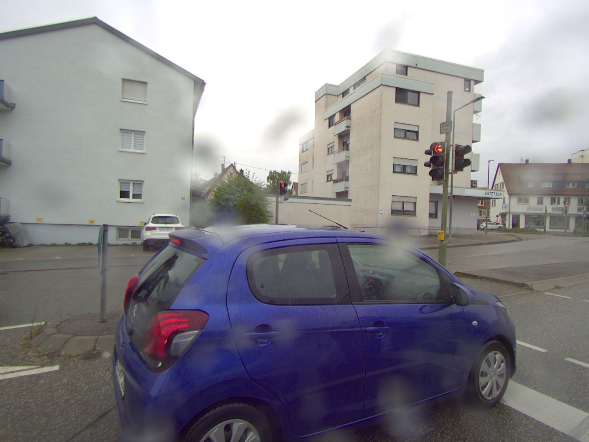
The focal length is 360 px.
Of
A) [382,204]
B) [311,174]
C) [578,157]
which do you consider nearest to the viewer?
[382,204]

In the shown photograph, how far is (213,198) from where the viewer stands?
59.3 ft

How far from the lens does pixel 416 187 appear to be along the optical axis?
1206 inches

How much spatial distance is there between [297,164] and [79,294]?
37.2 metres

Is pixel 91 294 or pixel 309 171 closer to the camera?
pixel 91 294

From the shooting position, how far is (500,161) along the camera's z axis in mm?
73425

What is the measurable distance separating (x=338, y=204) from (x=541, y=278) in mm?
12741

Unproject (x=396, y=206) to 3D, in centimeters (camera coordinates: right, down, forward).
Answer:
(845, -114, 3019)

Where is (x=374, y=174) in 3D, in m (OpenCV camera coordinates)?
(6.49, -3.66, 29.75)

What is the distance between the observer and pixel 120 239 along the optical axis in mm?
19537

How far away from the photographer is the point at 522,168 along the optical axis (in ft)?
234

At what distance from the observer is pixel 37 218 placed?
1810cm

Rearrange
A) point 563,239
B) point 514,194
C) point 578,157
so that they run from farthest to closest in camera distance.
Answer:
1. point 578,157
2. point 514,194
3. point 563,239

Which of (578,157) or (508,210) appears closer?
(508,210)

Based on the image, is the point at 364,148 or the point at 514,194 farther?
the point at 514,194

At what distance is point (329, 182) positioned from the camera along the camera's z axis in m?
37.6

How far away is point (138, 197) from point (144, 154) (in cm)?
232

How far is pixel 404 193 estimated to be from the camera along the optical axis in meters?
30.3

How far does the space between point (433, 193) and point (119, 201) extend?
26204 millimetres

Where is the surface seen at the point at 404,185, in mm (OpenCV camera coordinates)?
(9146, -2854, 30253)

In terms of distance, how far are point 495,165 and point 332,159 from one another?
53.7m

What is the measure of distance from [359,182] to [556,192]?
55.0 m

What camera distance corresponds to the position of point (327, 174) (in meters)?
38.8
